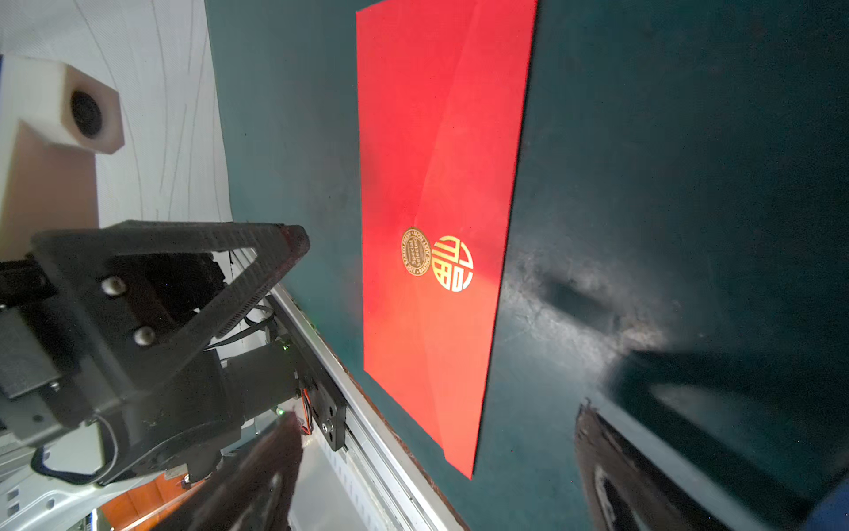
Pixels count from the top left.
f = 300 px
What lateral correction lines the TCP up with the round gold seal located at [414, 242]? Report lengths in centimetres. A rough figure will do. 1 cm to the left, roughly.
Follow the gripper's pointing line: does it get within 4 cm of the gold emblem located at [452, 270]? Yes.
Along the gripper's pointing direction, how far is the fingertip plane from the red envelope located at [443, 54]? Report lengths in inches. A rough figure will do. 3 in in the pointing direction.
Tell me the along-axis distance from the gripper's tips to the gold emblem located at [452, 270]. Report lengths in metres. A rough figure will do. Roughly 0.07 m ahead of the tips.
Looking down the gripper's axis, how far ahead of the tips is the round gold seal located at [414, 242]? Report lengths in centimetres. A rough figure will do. I'd say 9 cm.
